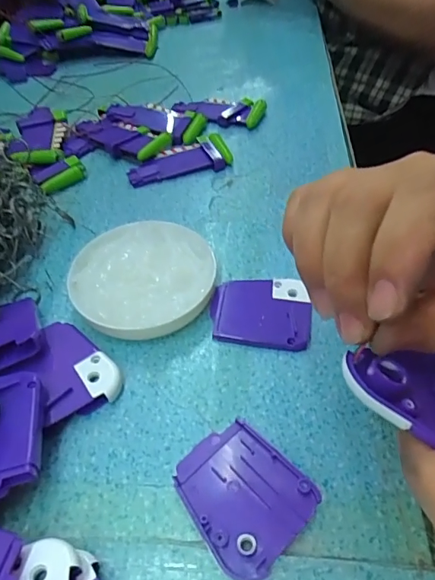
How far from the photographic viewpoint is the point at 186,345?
0.874 feet

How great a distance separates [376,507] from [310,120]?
345mm

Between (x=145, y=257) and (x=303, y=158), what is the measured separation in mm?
185

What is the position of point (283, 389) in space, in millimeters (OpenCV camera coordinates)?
(36, 55, 245)

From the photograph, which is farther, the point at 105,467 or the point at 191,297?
the point at 191,297

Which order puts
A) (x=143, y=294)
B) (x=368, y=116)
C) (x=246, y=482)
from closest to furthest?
1. (x=246, y=482)
2. (x=143, y=294)
3. (x=368, y=116)

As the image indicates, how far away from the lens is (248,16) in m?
0.647

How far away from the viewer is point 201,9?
2.146 feet

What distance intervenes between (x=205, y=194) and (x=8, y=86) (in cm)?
32.0

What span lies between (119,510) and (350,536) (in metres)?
0.105

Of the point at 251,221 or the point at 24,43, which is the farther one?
the point at 24,43

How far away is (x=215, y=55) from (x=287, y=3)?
21.7cm

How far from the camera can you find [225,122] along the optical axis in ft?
1.408

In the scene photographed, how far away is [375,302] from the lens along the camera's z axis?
13.2 centimetres

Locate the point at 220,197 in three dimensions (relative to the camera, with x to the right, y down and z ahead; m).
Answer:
(0.002, -0.074, 0.359)

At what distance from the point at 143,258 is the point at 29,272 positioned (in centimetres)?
8.9

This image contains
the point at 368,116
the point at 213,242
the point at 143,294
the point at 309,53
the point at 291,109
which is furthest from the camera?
the point at 368,116

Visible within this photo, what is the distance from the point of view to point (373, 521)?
201 mm

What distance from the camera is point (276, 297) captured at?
282mm

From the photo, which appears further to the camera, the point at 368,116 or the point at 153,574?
the point at 368,116

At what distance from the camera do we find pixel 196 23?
24.56 inches

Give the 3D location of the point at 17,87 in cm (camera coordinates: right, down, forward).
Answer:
(-23.1, -23.3, 51.6)

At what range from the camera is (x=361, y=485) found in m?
0.211
